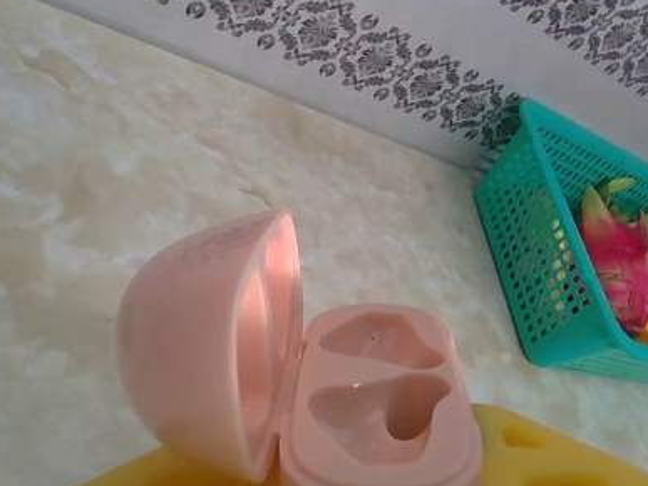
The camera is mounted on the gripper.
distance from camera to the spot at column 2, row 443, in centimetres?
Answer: 30.4 cm
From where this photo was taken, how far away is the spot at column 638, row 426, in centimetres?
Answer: 63.3 cm
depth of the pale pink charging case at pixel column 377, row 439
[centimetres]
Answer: 7.8 cm
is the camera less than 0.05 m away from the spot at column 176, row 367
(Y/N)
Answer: N
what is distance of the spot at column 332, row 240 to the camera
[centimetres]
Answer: 50.4 cm
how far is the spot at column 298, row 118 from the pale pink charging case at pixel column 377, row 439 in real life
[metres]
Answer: 0.497 m
